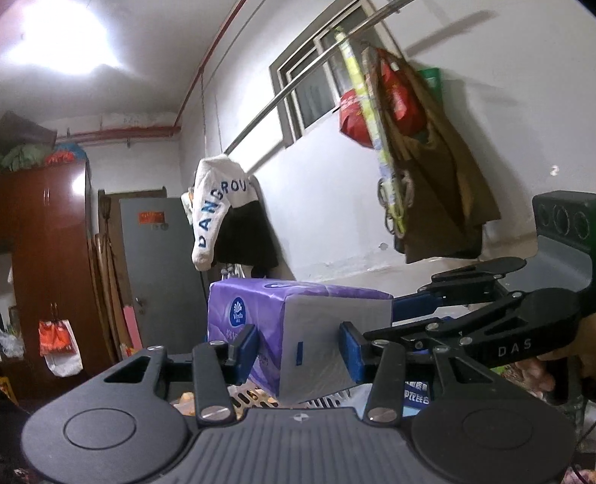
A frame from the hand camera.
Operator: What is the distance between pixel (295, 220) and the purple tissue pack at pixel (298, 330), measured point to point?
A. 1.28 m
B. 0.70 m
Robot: A
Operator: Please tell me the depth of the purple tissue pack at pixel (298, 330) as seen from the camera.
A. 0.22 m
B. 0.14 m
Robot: B
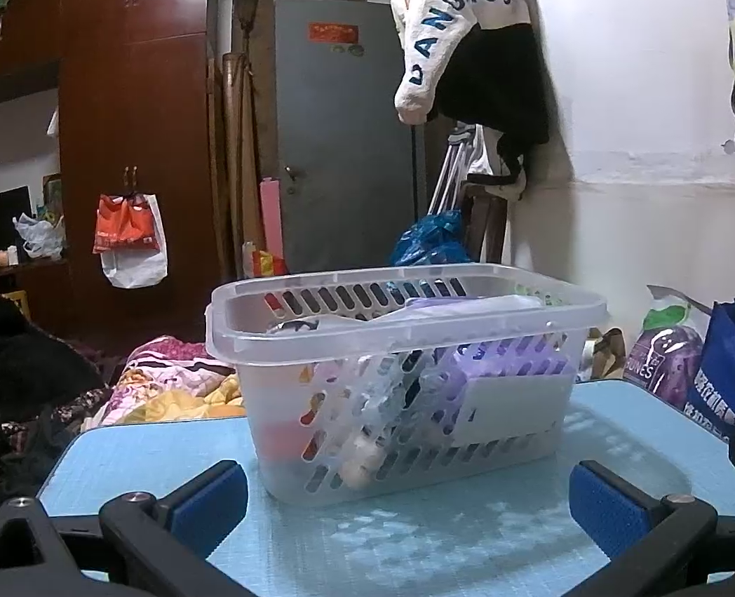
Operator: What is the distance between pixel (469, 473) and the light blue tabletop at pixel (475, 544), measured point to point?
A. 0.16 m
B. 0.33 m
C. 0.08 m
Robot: C
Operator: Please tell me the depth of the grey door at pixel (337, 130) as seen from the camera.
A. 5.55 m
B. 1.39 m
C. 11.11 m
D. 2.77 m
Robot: D
